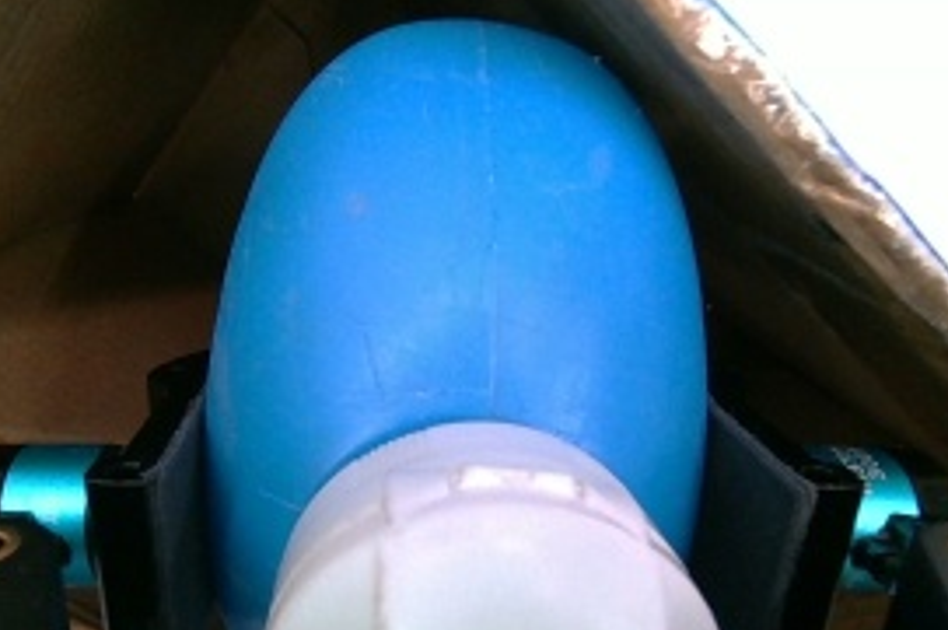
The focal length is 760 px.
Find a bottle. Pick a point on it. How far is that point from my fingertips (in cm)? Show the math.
Where the fingertips would meet: at (435, 439), depth ≈ 11.4 cm
Bottle: at (456, 379), depth ≈ 7.5 cm
Forward = object depth − fingertip depth = 7.5 − 11.4 = -3.9 cm
Right of the fingertips ≈ -0.1 cm
Down from the fingertips ≈ -0.8 cm
Straight-line distance = √(forward² + right² + down²) = √((-3.9)² + (-0.1)² + (-0.8)²) = 4.0 cm
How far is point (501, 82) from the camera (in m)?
0.084
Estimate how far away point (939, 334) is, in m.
0.071
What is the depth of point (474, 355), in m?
0.075
